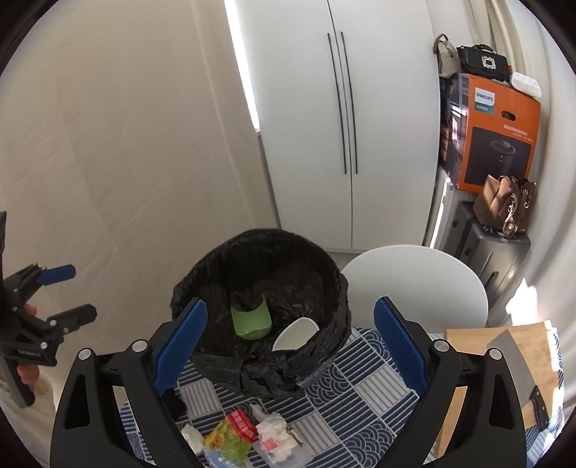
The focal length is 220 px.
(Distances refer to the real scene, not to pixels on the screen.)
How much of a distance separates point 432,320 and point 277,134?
1.145m

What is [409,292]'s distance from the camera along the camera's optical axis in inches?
17.89

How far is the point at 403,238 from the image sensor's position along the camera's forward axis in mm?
1316

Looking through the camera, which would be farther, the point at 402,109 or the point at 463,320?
the point at 402,109

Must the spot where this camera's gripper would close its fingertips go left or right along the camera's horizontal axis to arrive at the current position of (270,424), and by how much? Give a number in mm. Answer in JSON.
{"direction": "left", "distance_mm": 26}

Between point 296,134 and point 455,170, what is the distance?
0.844 m

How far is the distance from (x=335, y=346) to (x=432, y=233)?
1.215 m

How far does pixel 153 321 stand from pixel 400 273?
73.6 cm

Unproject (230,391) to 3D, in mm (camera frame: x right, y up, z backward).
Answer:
(-105, -281, -328)

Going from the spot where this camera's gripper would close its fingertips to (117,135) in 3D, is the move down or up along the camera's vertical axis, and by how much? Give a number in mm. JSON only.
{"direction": "up", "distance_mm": 320}

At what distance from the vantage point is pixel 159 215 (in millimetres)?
618

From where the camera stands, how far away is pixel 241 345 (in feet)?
1.218

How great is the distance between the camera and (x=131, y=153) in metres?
0.484

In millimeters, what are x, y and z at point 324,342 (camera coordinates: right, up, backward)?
(40, -111, -219)

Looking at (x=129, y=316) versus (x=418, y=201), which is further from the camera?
(x=418, y=201)

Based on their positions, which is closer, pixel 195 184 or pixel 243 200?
pixel 195 184

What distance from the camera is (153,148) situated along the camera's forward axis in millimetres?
557

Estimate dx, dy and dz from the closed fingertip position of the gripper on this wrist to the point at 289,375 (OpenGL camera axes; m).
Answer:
(0.001, -0.103, -0.068)

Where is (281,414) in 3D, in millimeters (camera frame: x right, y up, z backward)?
(-9, -293, -286)

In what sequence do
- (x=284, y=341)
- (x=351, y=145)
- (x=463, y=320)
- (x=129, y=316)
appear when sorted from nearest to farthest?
(x=284, y=341) < (x=463, y=320) < (x=129, y=316) < (x=351, y=145)

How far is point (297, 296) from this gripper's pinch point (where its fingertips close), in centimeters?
31.6

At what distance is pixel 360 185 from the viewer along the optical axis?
119.2 centimetres

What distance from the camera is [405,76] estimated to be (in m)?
0.723

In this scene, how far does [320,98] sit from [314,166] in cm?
40.2

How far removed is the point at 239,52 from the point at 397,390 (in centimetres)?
143.5

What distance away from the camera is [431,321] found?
1.357 feet

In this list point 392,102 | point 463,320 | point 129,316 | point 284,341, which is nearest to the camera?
point 284,341
